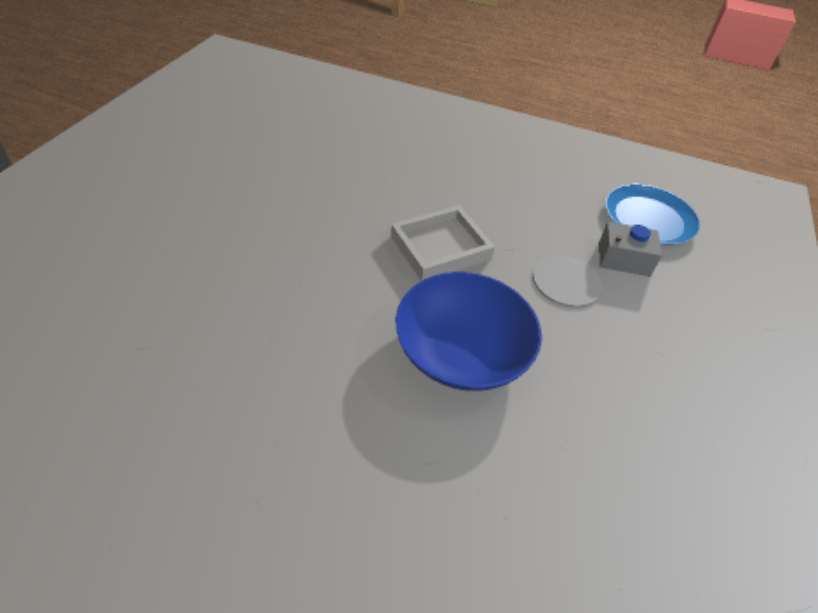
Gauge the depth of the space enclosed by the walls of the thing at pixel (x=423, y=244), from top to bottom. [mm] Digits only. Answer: 15
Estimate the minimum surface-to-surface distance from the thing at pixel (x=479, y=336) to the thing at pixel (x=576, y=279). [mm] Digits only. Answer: 72
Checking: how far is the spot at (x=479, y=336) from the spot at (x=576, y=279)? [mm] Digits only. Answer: 173
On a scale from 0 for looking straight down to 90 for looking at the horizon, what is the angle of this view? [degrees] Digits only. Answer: 41
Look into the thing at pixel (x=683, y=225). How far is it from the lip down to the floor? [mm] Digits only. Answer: 11
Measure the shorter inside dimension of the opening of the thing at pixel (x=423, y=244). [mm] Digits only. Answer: 76
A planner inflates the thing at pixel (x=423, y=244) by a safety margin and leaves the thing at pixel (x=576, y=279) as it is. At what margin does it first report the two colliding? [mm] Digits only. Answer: 57
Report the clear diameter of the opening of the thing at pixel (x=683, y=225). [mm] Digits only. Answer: 134
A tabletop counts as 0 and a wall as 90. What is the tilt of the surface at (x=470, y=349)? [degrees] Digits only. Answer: 0
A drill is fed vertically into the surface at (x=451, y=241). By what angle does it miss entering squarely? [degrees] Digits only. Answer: 0
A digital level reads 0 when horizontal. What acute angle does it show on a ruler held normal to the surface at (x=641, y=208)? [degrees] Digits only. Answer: 90
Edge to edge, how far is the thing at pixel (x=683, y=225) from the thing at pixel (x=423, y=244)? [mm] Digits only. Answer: 200
